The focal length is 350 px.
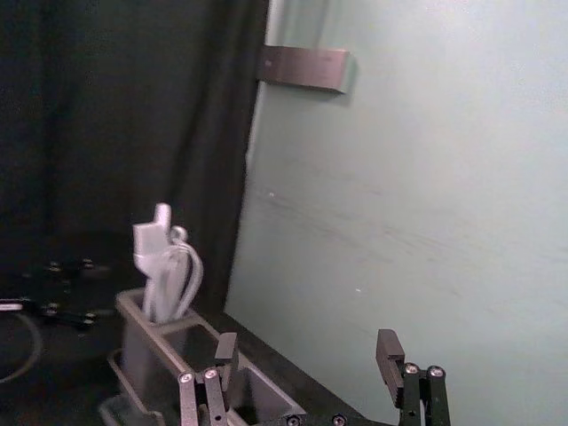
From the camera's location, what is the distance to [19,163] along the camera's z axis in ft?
2.380

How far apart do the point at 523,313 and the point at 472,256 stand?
0.129 m

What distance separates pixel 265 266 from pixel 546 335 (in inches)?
26.04

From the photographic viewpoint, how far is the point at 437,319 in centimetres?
72.6

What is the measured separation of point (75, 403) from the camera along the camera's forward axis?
1.382 feet

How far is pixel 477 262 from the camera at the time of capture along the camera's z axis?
0.674m

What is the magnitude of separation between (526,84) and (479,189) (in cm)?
19.6

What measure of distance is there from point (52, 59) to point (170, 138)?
0.295 m

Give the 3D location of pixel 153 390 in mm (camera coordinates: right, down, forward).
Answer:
(-139, 190, 374)

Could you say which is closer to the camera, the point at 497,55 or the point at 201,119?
the point at 497,55

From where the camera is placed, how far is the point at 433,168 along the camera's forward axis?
713mm

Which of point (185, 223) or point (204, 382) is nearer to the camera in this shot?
point (204, 382)

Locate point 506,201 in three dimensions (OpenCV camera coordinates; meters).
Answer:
(0.409, -0.022, 0.636)

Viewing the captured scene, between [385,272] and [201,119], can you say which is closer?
[385,272]

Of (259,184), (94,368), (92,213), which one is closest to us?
(94,368)

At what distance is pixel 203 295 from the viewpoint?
3.552 ft

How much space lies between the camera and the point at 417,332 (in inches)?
29.73

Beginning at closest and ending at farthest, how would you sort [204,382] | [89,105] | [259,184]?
[204,382]
[89,105]
[259,184]

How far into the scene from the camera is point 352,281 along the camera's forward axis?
84.7 cm

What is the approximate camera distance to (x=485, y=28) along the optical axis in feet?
2.101

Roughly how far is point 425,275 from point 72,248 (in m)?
0.792

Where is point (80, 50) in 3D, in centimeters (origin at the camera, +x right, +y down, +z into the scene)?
(-42.5, -34.3, 72.4)

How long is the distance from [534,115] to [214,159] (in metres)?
0.734
